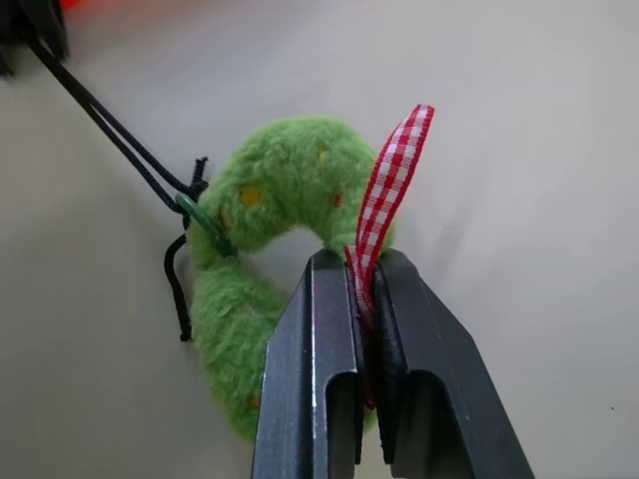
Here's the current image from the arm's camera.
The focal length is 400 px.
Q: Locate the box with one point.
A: no box in view
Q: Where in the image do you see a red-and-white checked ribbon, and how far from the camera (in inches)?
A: (391,186), 2.9 in
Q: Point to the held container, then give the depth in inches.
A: not in view
